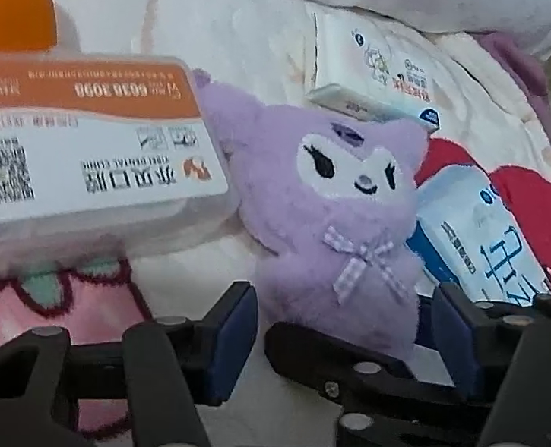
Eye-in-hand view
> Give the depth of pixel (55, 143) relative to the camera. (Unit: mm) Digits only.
141
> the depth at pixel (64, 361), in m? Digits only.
0.088
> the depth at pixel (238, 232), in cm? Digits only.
20.3
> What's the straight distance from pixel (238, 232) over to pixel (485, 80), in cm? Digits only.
26.8
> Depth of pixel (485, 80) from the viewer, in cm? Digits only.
38.4
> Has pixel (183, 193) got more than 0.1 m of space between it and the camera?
Yes
